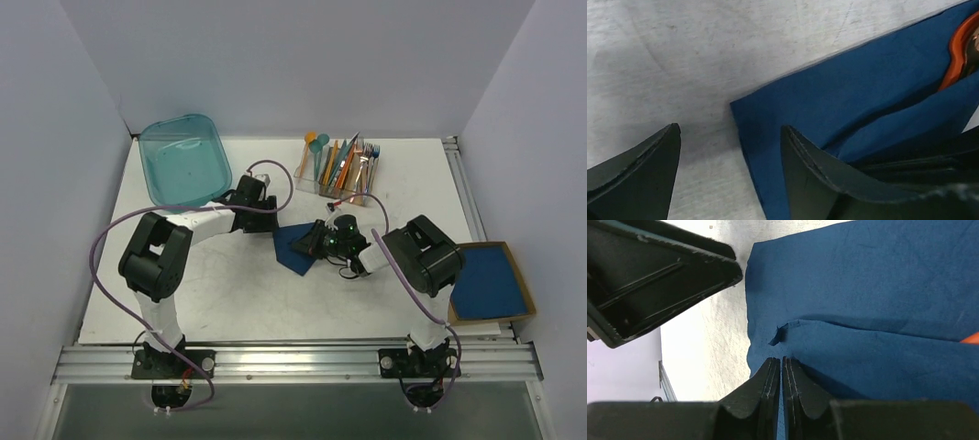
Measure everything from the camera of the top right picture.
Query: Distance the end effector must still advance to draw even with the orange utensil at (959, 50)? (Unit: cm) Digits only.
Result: 6.6
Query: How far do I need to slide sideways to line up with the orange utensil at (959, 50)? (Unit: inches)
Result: right: 5.8
